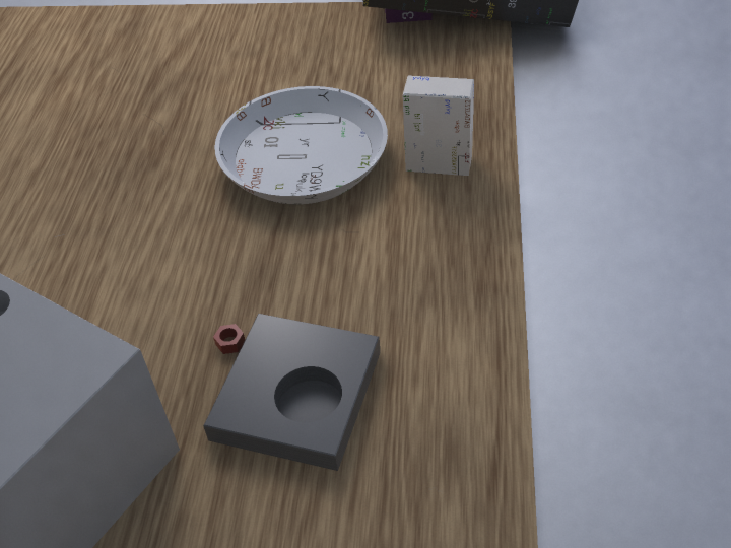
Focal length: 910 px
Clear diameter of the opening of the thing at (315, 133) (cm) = 9.6
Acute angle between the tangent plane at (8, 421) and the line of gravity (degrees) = 90
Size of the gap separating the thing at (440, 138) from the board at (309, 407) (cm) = 13.1
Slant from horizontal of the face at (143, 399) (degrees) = 90
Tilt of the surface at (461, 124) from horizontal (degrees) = 90
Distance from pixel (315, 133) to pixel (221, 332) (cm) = 16.1
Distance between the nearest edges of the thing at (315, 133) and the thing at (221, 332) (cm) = 8.5
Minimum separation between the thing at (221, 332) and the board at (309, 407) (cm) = 0.5
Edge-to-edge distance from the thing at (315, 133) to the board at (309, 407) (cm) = 8.1
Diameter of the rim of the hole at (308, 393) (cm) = 3.1
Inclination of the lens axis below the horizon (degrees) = 47
